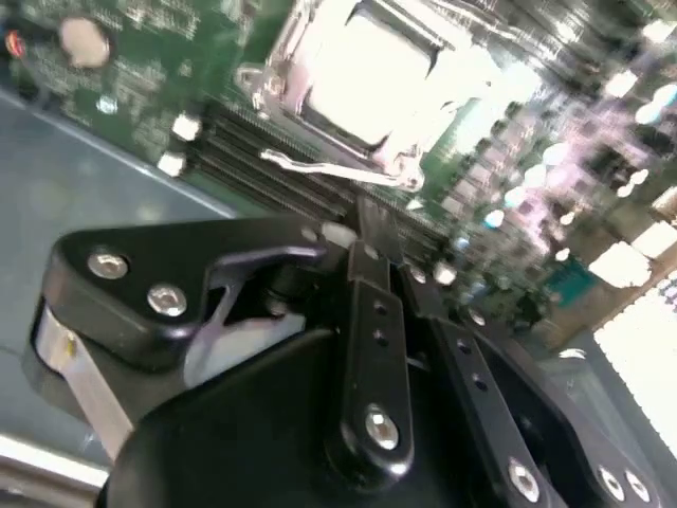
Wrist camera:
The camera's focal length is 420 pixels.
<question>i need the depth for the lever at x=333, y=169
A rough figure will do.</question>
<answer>The lever at x=333, y=169 sits about 8 in away.</answer>
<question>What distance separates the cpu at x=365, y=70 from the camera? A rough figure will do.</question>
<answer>Approximately 7 in.</answer>
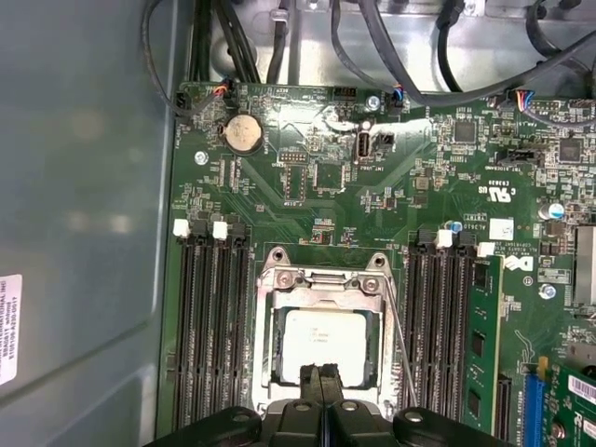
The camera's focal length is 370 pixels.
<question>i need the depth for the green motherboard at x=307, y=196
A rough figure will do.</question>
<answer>The green motherboard at x=307, y=196 sits about 8 in away.</answer>
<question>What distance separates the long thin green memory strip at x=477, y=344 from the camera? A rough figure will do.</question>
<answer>Approximately 7 in.</answer>
